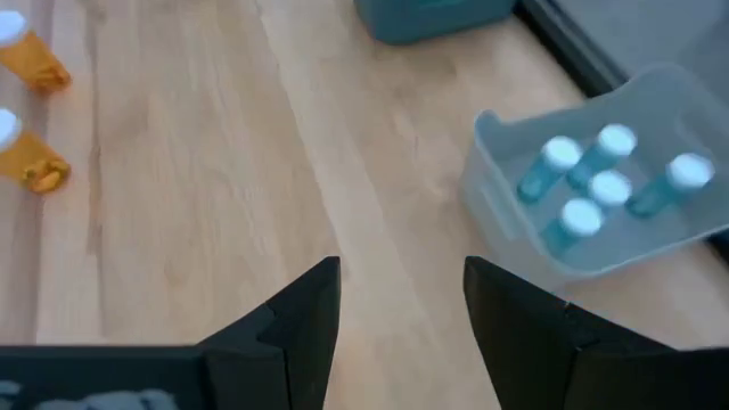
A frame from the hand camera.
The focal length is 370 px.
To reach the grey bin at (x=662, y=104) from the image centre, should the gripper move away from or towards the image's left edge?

away from

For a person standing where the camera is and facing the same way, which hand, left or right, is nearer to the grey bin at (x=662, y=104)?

right

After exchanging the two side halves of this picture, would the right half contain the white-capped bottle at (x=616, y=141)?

no

